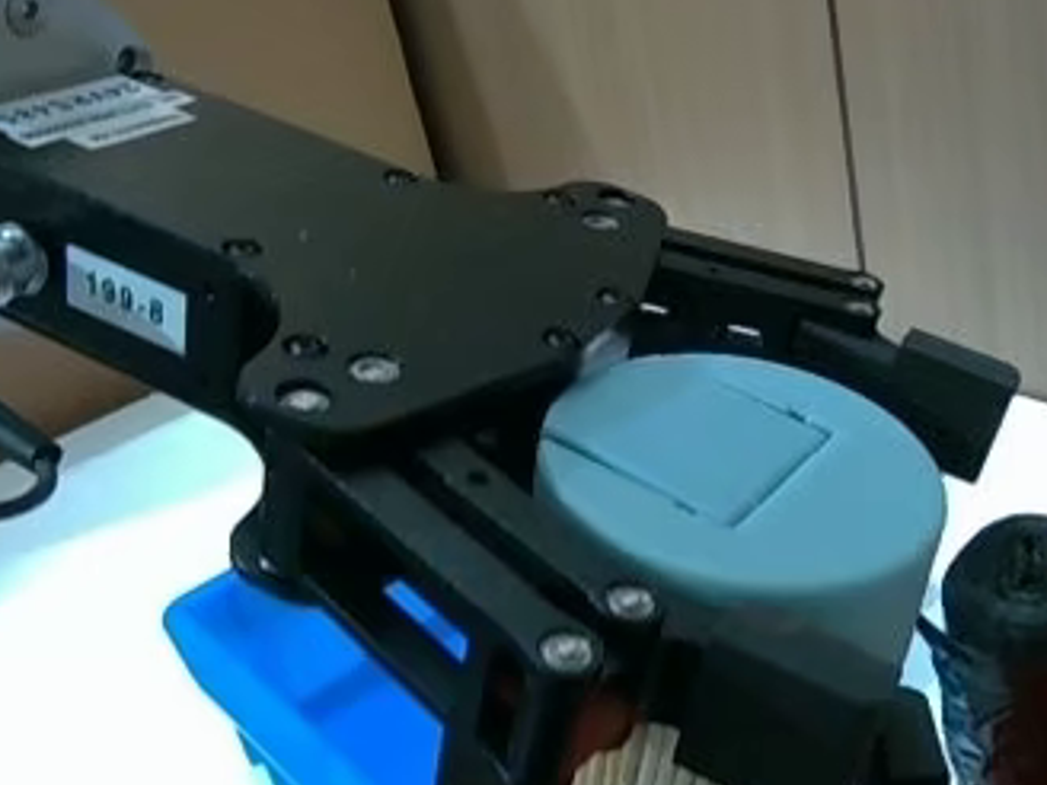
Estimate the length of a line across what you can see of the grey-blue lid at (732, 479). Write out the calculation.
Actual size ≈ 4.8 cm
Endpoints: (550, 412), (933, 553)
Apparent size = √((933 - 550)² + (553 - 412)²) = 408 px
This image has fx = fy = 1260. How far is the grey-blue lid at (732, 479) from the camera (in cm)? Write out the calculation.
Depth = focal length · actual size / apparent size = 1260 · 4.8 / 408 = 14.8 cm
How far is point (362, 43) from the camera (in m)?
0.89
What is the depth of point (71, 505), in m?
0.71
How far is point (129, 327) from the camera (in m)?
0.17
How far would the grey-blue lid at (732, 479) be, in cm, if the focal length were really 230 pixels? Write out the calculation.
Depth = focal length · actual size / apparent size = 230 · 4.8 / 408 = 2.7 cm
